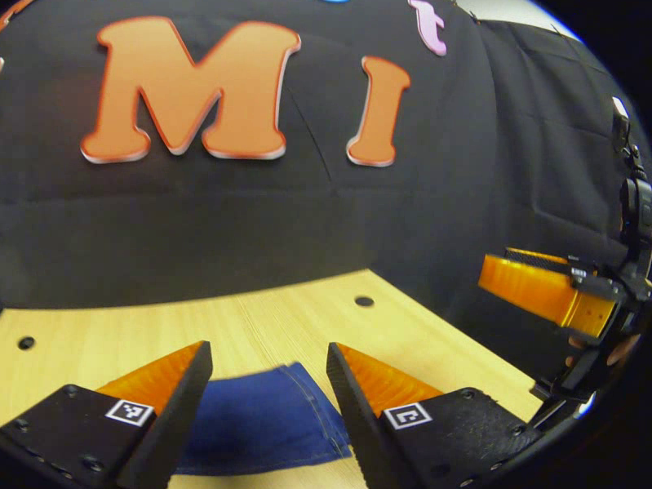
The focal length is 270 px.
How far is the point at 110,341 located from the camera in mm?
375

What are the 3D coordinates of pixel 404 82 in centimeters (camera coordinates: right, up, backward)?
(18.3, 36.8, -42.6)

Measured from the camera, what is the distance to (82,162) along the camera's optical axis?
0.275 meters

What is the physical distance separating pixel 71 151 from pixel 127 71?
185 millimetres

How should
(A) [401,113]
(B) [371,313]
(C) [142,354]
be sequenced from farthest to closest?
(B) [371,313]
(A) [401,113]
(C) [142,354]

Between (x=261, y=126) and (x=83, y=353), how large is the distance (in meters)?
0.638

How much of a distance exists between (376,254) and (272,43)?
63.6 centimetres

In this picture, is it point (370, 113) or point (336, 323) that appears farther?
point (336, 323)

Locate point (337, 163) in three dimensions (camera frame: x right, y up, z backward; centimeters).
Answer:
(2.9, 19.0, -52.2)

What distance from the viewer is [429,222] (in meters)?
0.693

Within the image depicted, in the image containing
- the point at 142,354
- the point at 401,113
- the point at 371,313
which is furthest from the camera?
the point at 371,313

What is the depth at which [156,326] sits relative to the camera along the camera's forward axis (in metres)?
0.465

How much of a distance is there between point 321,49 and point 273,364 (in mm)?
680

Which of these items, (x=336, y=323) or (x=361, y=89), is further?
(x=336, y=323)

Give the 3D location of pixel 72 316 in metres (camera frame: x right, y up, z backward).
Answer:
(-0.598, -0.215, -0.384)

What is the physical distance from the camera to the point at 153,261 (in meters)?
0.470

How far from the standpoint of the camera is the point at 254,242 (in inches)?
22.42

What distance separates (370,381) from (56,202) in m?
0.559

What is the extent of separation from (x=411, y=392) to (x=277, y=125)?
48.2 centimetres

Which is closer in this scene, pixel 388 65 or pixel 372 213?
pixel 388 65

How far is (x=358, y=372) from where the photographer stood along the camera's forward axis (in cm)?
11.3

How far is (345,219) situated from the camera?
0.628 meters

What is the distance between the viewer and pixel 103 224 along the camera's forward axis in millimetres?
361
